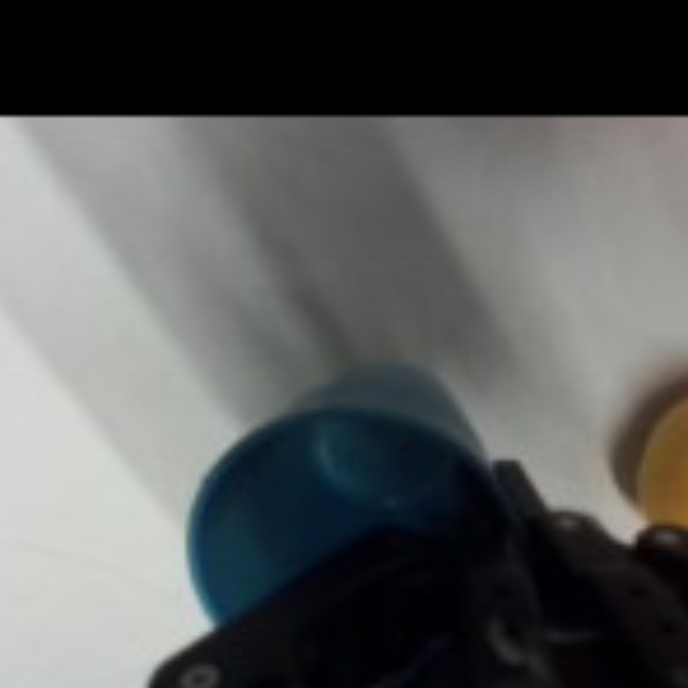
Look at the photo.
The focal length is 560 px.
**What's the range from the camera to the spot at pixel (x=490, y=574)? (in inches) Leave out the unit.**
3.5

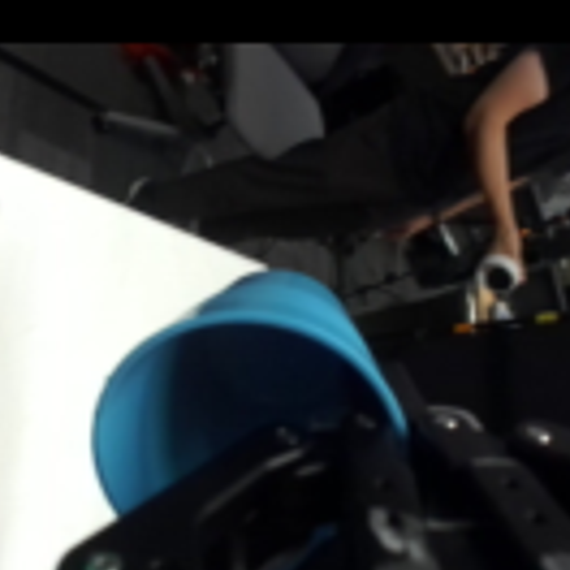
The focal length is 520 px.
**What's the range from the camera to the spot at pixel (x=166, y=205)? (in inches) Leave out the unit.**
51.7

